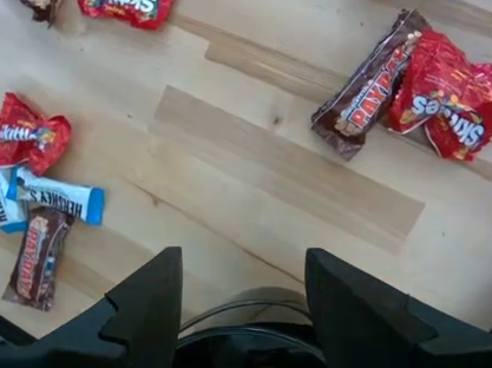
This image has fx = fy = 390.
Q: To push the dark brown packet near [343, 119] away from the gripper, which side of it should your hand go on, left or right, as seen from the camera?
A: left
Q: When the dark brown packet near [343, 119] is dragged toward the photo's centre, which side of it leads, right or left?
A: left
